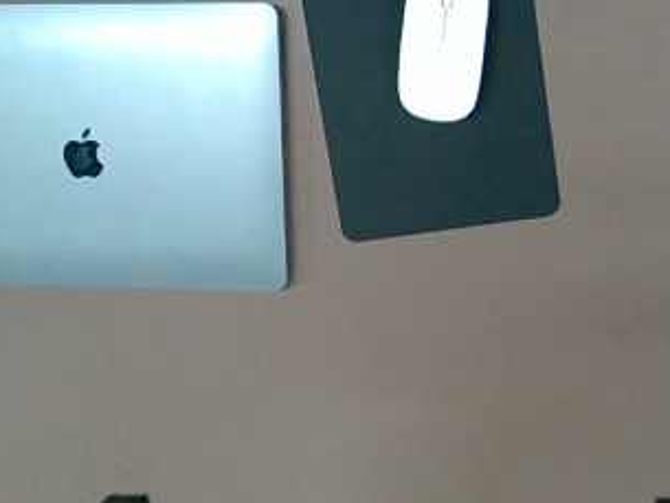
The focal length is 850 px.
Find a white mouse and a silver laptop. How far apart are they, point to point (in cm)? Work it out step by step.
White mouse: at (444, 1), depth ≈ 58.5 cm
Silver laptop: at (80, 146), depth ≈ 63.1 cm
Gap across the image ≈ 28.8 cm
Depth gap = 63.1 - 58.5 = 4.6 cm
Total distance = √(gap across the image² + depth gap²) = √(28.8² + 4.6²) = 29.2 cm
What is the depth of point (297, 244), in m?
0.641
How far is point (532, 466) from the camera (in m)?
0.665
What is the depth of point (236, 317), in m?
0.655
